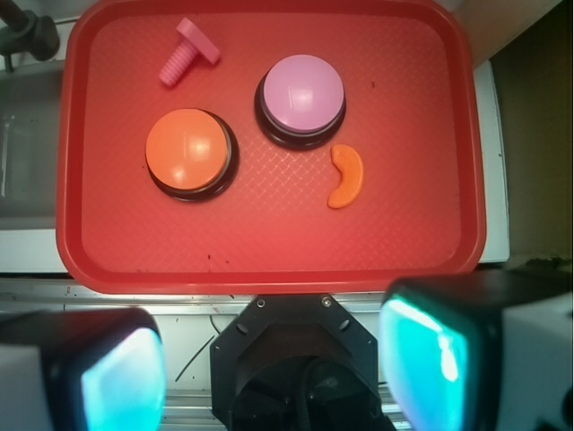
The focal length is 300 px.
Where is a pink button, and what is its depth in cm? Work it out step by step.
Location: (302, 98)
Edges: (262, 94), (343, 94)
Apparent size = 343 - 262 = 81 px
Physical size ≈ 7.2 cm
Distance = focal length · physical size / apparent size = 300 · 7.2 / 81 = 26.7 cm
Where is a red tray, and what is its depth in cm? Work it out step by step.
Location: (270, 270)
Edges: (59, 146), (479, 146)
Apparent size = 479 - 59 = 420 px
Physical size ≈ 41.3 cm
Distance = focal length · physical size / apparent size = 300 · 41.3 / 420 = 29.5 cm
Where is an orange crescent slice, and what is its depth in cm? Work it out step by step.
Location: (345, 176)
Edges: (344, 206), (348, 145)
Apparent size = √((348 - 344)² + (206 - 145)²) = 61 px
Physical size ≈ 5.8 cm
Distance = focal length · physical size / apparent size = 300 · 5.8 / 61 = 28.5 cm
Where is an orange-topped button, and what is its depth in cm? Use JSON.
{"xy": [189, 153], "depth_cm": 25.2}
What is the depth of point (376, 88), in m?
0.296
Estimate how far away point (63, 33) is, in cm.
29.6
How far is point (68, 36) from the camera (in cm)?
29.6
